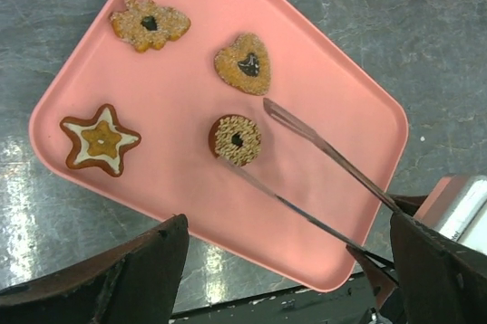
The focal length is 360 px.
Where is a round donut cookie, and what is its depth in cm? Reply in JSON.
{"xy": [238, 138], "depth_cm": 29.5}
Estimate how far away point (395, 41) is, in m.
0.406
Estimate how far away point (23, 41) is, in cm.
23.6
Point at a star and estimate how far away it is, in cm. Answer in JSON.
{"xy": [100, 138], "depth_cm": 24.5}
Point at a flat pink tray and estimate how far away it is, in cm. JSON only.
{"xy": [306, 69], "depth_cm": 34.5}
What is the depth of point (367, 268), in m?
0.269
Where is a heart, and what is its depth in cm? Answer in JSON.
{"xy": [243, 61], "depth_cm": 30.0}
